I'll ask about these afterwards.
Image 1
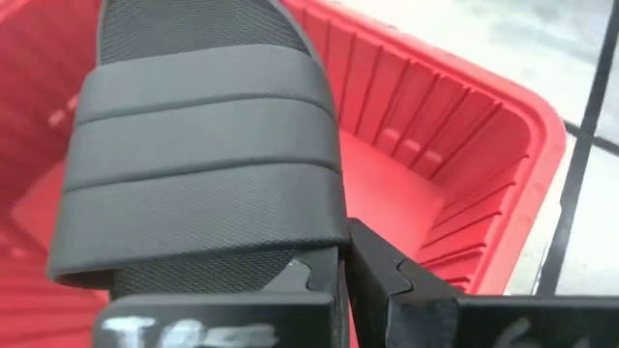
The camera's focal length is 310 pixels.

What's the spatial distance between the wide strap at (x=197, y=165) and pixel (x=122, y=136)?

25 millimetres

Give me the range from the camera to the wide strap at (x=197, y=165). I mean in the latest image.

88 millimetres

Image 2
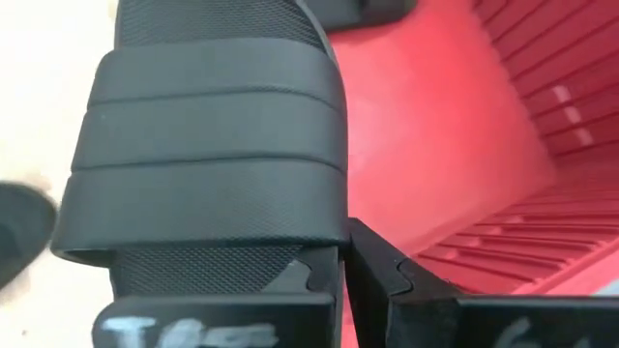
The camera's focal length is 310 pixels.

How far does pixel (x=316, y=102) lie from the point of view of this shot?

98 millimetres

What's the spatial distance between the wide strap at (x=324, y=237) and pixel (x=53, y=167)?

413 millimetres

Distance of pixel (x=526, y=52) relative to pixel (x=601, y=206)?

241 millimetres

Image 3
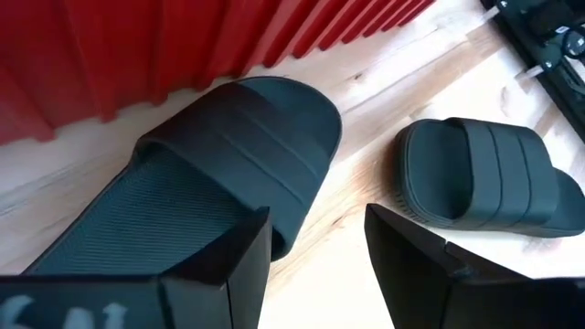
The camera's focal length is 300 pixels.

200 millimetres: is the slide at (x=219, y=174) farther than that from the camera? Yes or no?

no

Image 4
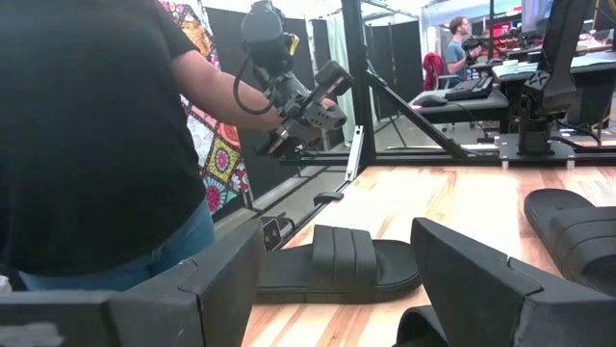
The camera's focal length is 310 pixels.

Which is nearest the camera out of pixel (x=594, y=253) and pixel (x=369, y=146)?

pixel (x=594, y=253)

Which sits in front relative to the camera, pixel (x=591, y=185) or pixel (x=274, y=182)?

pixel (x=591, y=185)

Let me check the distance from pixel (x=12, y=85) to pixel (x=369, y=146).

667 millimetres

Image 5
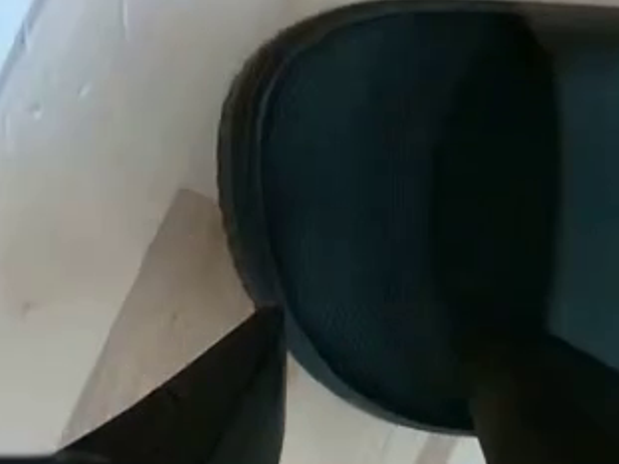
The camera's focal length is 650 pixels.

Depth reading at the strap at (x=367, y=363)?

137 millimetres

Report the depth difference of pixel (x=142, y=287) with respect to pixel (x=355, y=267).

21 millimetres

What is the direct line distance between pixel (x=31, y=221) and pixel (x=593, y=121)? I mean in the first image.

2400 millimetres

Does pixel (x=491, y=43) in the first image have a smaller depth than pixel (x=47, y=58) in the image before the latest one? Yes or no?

no

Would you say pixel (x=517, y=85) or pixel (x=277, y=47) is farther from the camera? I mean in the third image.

pixel (x=517, y=85)

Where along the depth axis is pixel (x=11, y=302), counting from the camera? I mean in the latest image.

149 millimetres

